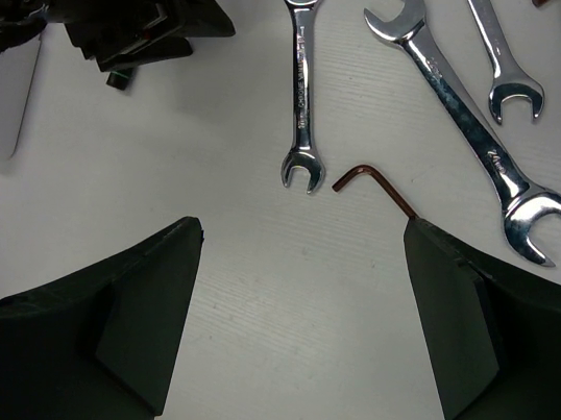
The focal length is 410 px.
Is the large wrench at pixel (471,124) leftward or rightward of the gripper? Easy: right.
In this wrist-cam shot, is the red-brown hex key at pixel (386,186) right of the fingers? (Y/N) Y.
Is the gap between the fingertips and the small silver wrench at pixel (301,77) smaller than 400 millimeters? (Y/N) Y.
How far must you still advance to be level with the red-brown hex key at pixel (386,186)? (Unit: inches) Roughly 4.1 inches.
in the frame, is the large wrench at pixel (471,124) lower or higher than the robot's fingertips The large wrench at pixel (471,124) is higher in the frame.
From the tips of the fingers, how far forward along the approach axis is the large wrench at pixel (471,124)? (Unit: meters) It's 0.126 meters.
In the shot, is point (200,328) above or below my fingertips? Point (200,328) appears below the fingertips in the shot.
